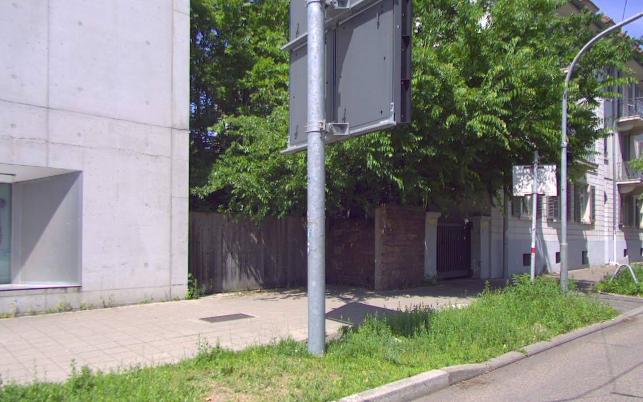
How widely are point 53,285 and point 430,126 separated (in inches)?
319

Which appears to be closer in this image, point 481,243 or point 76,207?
point 76,207

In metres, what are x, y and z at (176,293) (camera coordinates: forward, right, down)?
(10.43, -3.12, 1.91)

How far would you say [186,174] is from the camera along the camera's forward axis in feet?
35.3

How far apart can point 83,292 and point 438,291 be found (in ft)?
26.8

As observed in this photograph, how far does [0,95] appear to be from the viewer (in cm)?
843

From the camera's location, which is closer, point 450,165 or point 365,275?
point 450,165

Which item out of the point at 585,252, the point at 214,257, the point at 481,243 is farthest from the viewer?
the point at 585,252

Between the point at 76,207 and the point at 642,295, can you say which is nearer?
the point at 76,207

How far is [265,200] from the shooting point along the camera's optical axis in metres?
11.5

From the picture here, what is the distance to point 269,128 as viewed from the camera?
10.8 meters

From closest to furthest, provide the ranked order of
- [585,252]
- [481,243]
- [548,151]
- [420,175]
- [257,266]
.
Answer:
1. [420,175]
2. [257,266]
3. [548,151]
4. [481,243]
5. [585,252]

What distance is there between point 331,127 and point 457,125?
5.14 metres

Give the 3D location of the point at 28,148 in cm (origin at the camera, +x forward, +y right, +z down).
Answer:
(868, -518, -88)

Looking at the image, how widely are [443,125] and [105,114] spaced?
675 cm

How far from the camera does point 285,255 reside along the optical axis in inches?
521

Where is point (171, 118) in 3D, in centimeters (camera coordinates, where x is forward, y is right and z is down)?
(1060, -320, -169)

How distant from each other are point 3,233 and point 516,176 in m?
10.6

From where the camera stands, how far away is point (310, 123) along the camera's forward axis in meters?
6.09

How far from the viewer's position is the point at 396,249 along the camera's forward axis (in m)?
12.9

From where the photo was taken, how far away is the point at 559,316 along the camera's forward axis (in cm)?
856

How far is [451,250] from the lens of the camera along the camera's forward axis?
57.8 ft

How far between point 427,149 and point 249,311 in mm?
4894
